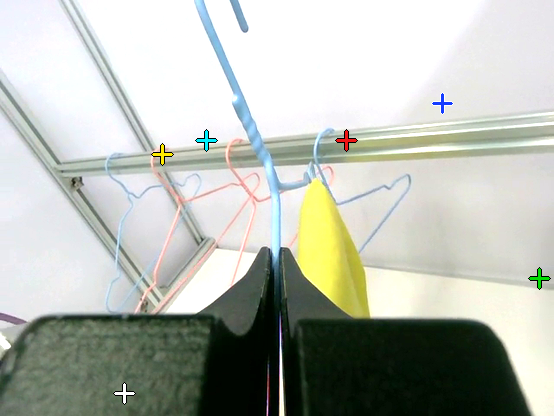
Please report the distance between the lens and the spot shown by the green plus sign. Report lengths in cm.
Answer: From the lens, the spot shown by the green plus sign is about 71.4 cm away.
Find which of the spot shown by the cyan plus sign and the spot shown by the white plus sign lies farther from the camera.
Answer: Seen from the camera, of the spot shown by the cyan plus sign and the spot shown by the white plus sign the further one is the spot shown by the cyan plus sign.
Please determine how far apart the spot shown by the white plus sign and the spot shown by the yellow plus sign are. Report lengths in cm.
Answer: Straight-line distance, the spot shown by the white plus sign to the spot shown by the yellow plus sign: 58.1 cm.
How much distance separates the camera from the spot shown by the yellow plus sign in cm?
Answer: The spot shown by the yellow plus sign is at a depth of 56.9 cm.
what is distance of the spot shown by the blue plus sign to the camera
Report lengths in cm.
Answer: The spot shown by the blue plus sign sits 60.3 cm from the camera.
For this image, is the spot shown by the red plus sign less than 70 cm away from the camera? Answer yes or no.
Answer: Yes
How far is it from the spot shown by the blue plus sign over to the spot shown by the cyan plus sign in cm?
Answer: Between the spot shown by the blue plus sign and the spot shown by the cyan plus sign, the distance is 59.3 cm.
